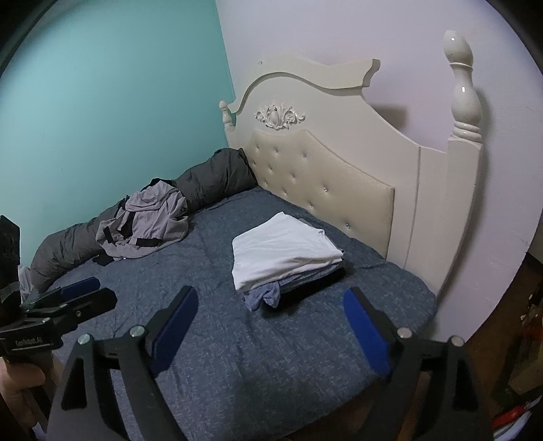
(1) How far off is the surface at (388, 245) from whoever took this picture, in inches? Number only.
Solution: 20.7
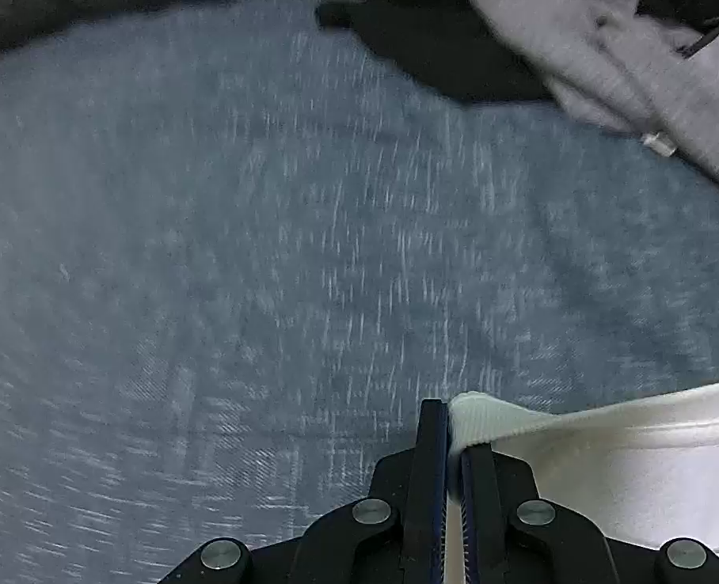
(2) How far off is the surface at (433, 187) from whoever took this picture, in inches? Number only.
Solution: 10.8
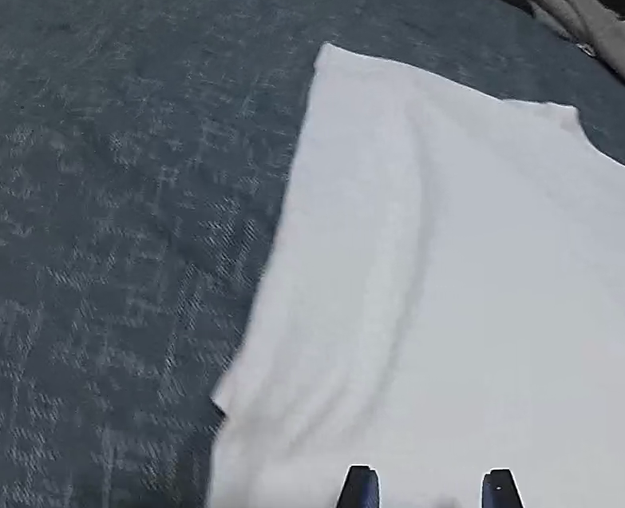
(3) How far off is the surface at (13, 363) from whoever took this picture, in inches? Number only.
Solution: 5.4
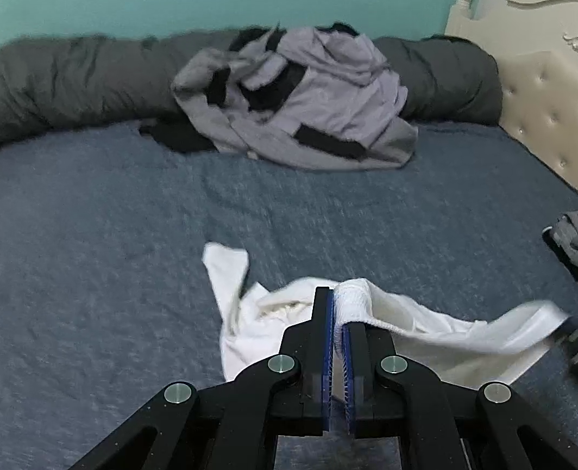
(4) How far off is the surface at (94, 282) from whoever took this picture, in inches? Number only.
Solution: 16.8
